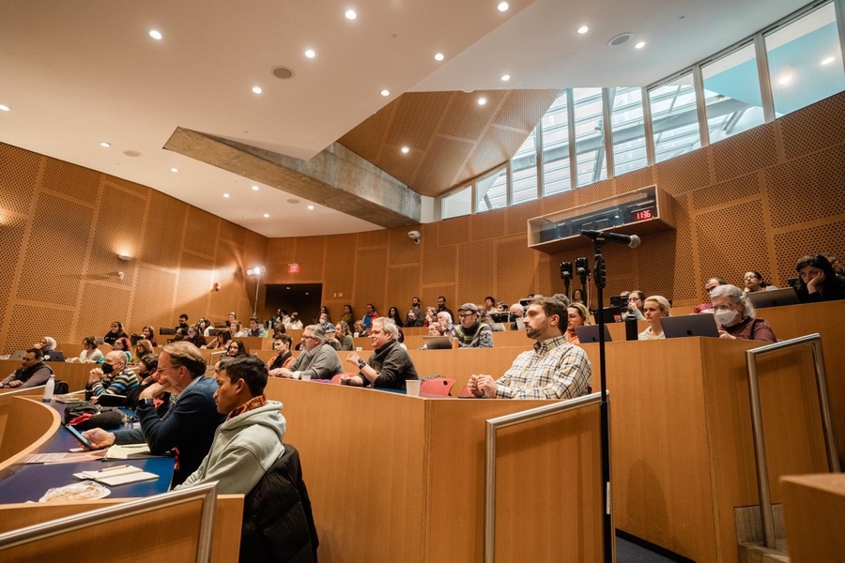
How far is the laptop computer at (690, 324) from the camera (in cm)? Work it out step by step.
Edge pixels: (661, 326), (716, 325)
Actual size ≈ 30.4 cm
Size in pixels = sqrt((716 - 661)^2 + (326 - 325)^2) = 55 px
Focal length ≈ 430 px
Depth = focal length * actual size / size in pixels = 430 * 30.4 / 55 = 237.7 cm
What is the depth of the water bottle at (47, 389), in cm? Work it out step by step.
Edge pixels: (52, 374), (46, 401)
Actual size ≈ 24.4 cm
Size in pixels = sqrt((52 - 46)^2 + (401 - 374)^2) = 28 px
Depth = focal length * actual size / size in pixels = 430 * 24.4 / 28 = 374.7 cm
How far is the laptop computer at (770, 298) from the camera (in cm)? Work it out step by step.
Edge pixels: (750, 301), (797, 295)
Actual size ≈ 35.3 cm
Size in pixels = sqrt((797 - 750)^2 + (301 - 295)^2) = 47 px
Depth = focal length * actual size / size in pixels = 430 * 35.3 / 47 = 323.0 cm
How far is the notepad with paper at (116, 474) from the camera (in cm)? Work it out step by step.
Edge pixels: (73, 474), (158, 476)
Actual size ≈ 33.3 cm
Size in pixels = sqrt((158 - 73)^2 + (476 - 474)^2) = 85 px
Depth = focal length * actual size / size in pixels = 430 * 33.3 / 85 = 168.5 cm
